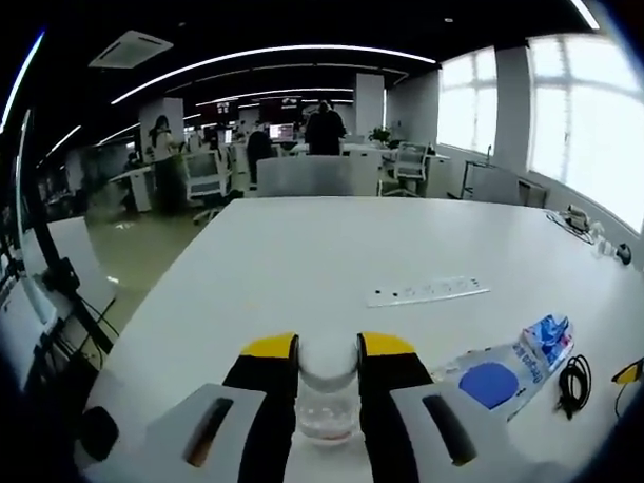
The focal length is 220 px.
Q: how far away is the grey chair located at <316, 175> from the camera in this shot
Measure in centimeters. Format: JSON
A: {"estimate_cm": 95.5}
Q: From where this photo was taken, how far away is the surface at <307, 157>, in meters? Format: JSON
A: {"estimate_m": 0.939}
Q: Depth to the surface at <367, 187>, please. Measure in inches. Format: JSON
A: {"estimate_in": 121.0}
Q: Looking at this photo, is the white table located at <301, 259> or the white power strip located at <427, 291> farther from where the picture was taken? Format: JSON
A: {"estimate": "white table"}
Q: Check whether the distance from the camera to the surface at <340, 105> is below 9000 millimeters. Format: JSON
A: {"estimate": true}
